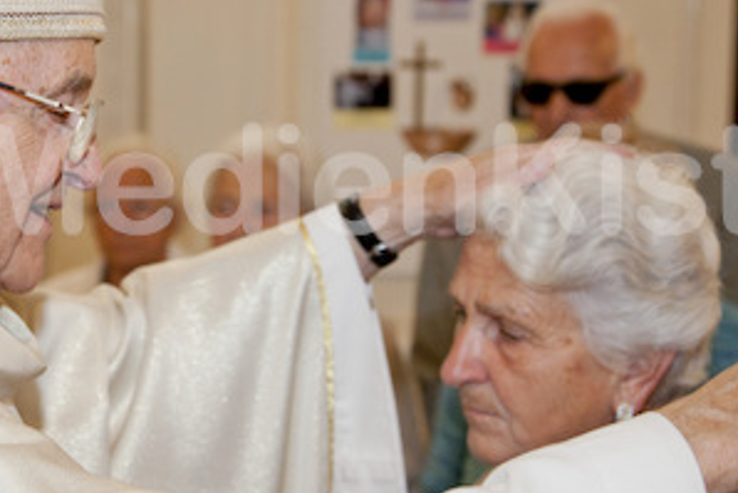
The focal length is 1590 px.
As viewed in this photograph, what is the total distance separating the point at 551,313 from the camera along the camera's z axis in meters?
2.47

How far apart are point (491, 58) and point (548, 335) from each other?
11.8ft

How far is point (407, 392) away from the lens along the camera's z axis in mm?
4414

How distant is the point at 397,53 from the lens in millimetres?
5881

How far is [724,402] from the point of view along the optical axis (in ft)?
5.42

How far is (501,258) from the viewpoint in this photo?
8.21 feet

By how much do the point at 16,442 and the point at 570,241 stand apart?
106cm

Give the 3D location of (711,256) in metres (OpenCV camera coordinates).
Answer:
(0.53, 0.01, 2.48)

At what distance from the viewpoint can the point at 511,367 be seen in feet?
8.18

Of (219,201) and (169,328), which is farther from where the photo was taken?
(219,201)

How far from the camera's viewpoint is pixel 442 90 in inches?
233

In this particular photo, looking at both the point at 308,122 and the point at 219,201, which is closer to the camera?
the point at 219,201

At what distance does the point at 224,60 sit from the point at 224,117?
8.2 inches

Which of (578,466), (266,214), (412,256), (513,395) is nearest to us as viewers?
(578,466)

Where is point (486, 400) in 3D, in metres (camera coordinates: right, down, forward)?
(0.18, 0.24, 2.51)

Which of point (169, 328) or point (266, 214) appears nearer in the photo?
point (169, 328)

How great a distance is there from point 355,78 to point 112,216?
1207 mm

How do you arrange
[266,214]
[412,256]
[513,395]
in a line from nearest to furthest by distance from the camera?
[513,395] → [266,214] → [412,256]

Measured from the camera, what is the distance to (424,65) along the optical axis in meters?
5.89

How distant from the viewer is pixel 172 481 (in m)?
2.55

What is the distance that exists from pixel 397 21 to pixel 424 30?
112 mm

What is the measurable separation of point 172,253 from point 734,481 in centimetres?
357

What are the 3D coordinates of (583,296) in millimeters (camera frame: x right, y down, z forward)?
(328, 76, 2460)
